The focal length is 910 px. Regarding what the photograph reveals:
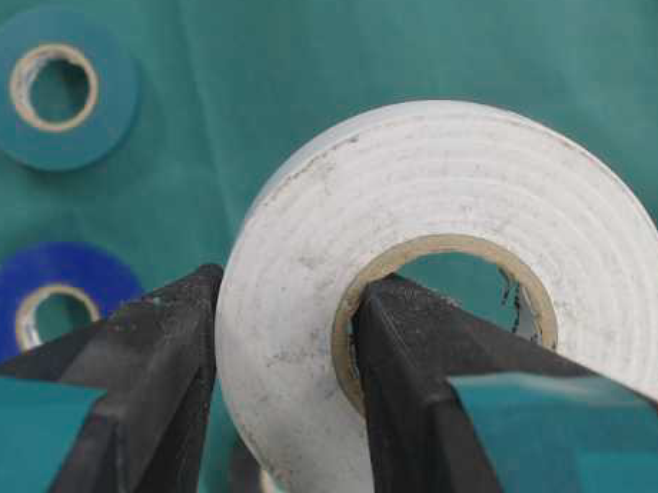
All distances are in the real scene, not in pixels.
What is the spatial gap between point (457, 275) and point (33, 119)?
20.4 centimetres

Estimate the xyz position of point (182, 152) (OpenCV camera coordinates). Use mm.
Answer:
(-67, -44, 417)

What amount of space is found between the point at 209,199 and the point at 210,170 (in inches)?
0.52

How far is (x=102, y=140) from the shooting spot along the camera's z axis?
0.398 meters

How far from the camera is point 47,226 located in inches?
16.33

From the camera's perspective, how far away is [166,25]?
16.33 inches

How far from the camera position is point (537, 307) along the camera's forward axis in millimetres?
143

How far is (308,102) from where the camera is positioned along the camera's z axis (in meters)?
0.419

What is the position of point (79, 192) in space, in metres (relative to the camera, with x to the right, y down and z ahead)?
(-0.115, -0.025, 0.415)

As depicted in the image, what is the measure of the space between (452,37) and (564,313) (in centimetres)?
30.8

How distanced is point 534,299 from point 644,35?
0.322m

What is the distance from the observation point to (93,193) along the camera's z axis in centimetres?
41.5

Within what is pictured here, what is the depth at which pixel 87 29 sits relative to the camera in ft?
1.304

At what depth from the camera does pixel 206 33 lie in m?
0.416
